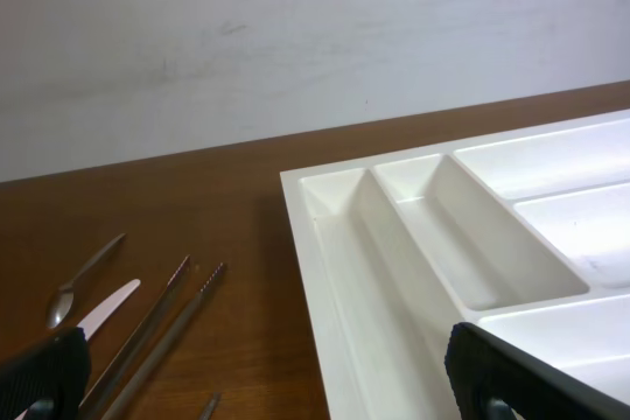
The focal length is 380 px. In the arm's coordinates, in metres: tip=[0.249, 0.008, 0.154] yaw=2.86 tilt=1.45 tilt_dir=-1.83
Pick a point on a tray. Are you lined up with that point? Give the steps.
Tray: pixel (477, 229)
Spot straight below the gripper: below the picture
Gap right in the picture ≈ 0.169 m
Gap up in the picture ≈ 0.223 m
Picture right, in the arm's axes = (cos(yaw), sin(yaw)) = (cos(2.86), sin(2.86)) = (-0.961, 0.278)
Picture up, in the arm's axes = (-sin(yaw), cos(yaw)) = (-0.278, -0.961)
Move = gap right × picture right + gap up × picture up = 0.169 × (-0.961, 0.278) + 0.223 × (-0.278, -0.961) = (-0.224, -0.167) m
Target = tip + move = (0.249, 0.008) + (-0.224, -0.167) = (0.025, -0.159) m
Length of the move = √((-0.224)² + (-0.167)²) = 0.279 m
Lined up (within 0.02 m)? 0.279 ≥ 0.02, so no
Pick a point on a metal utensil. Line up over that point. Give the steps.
Metal utensil: pixel (61, 305)
Spot straight below the gripper: below the picture
Gap right in the picture ≈ -0.227 m
Gap up in the picture ≈ 0.185 m
Picture right, in the arm's axes = (cos(yaw), sin(yaw)) = (cos(2.86), sin(2.86)) = (-0.961, 0.278)
Picture up, in the arm's axes = (-sin(yaw), cos(yaw)) = (-0.278, -0.961)
Move = gap right × picture right + gap up × picture up = -0.227 × (-0.961, 0.278) + 0.185 × (-0.278, -0.961) = (0.167, -0.241) m
Target = tip + move = (0.249, 0.008) + (0.167, -0.241) = (0.416, -0.233) m
Length of the move = √(0.167² + (-0.241)²) = 0.293 m
Lined up before the move (within 0.02 m)? 0.293 ≥ 0.02, so no
